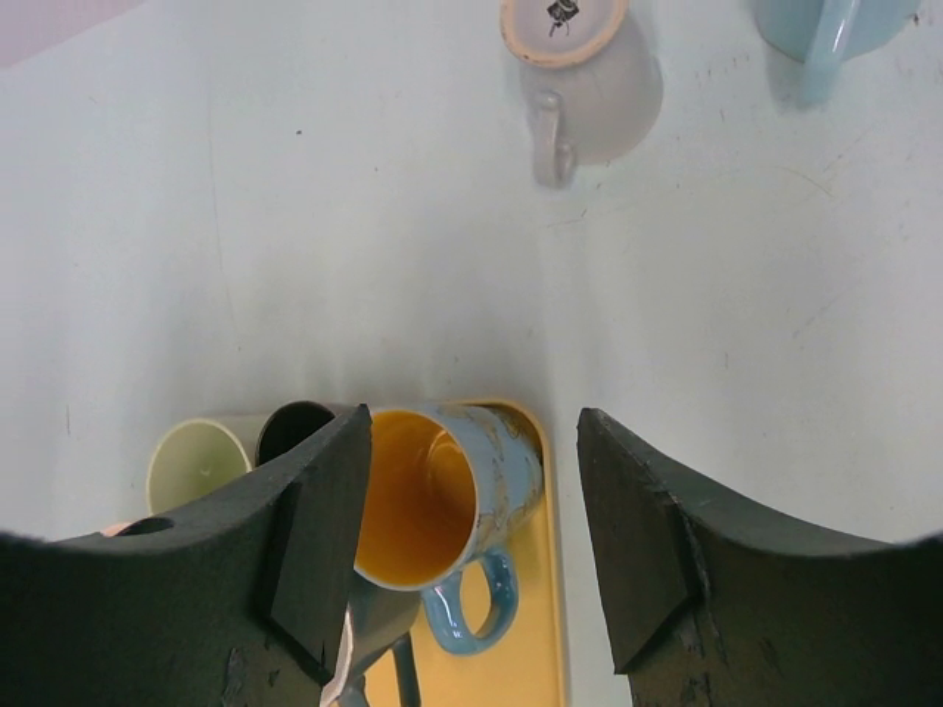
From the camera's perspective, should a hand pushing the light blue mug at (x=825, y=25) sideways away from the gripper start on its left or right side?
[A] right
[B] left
B
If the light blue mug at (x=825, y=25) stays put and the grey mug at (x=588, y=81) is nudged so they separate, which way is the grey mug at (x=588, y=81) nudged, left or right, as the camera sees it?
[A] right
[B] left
B
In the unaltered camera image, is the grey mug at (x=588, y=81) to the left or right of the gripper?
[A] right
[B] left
A
